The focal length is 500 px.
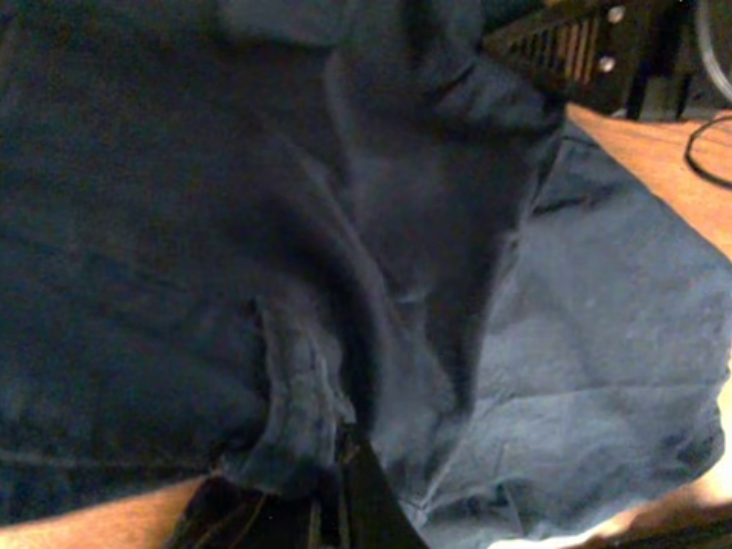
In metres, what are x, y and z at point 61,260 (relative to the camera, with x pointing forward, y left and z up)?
(0.209, 0.134, 0.006)

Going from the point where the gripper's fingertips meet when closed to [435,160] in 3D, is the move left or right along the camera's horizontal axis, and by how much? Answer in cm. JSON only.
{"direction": "right", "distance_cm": 4.7}

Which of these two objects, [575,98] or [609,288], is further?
[609,288]

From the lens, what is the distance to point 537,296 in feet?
1.119

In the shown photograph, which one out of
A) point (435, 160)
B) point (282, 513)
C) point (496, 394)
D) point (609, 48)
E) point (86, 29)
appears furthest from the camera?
point (496, 394)

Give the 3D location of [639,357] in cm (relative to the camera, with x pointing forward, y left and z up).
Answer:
(38.5, -20.6, -6.3)

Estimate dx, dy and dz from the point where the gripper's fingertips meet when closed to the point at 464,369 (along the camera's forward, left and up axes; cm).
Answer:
(21.2, -6.7, -2.4)

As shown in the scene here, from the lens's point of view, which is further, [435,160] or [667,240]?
[667,240]

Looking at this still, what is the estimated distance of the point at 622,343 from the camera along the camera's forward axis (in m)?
0.377

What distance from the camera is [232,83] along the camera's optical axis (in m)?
0.247

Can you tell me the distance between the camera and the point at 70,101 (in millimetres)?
217

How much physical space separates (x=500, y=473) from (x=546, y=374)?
76 mm

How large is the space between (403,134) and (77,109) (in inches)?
6.63

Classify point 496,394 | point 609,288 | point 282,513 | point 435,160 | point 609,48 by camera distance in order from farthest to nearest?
point 609,288, point 496,394, point 435,160, point 609,48, point 282,513

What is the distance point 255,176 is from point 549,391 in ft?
0.814

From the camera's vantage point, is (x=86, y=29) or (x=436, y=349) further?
(x=436, y=349)

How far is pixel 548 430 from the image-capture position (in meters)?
0.358

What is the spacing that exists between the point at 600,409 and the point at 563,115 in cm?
21.2

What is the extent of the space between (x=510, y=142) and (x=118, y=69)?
0.223m

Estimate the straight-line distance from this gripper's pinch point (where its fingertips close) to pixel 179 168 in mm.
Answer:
186

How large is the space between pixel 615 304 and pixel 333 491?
35.0 centimetres

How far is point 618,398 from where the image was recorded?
0.379m

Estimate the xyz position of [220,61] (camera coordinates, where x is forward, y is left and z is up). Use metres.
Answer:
(0.244, 0.073, 0.107)

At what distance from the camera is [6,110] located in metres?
0.206

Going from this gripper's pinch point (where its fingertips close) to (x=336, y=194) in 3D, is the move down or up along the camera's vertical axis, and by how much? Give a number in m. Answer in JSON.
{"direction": "up", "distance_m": 0.077}

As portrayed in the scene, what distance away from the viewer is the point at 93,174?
0.725 feet

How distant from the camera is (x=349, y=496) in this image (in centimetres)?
6.6
